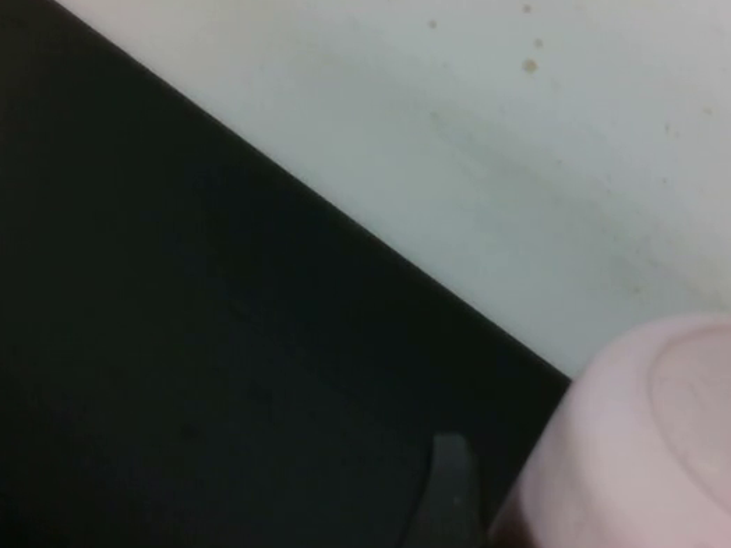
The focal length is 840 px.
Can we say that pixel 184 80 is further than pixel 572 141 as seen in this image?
Yes

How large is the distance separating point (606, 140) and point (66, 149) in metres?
0.220

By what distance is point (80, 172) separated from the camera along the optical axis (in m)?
0.352

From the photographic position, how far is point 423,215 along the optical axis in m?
0.343

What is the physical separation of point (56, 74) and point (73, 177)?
0.061 meters

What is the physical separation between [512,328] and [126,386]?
0.159 m

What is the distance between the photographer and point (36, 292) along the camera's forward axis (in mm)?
317

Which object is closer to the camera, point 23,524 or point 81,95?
point 23,524

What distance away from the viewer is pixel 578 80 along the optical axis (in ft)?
0.867

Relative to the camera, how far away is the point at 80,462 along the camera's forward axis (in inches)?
11.19

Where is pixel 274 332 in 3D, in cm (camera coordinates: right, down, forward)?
(-3.5, 2.3, 32.5)

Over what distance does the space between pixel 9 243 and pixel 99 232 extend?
0.109 ft

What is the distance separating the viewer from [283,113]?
35.4cm

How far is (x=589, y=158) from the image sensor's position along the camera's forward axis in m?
0.282

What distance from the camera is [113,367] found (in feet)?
1.000

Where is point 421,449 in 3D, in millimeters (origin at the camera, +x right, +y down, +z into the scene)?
(21, 65, 311)

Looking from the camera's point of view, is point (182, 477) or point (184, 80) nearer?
point (182, 477)

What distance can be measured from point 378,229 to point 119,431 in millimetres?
136

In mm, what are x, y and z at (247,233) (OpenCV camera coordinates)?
(-49, -17, 351)

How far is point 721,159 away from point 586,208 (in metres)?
0.051

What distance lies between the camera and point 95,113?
37.1 centimetres
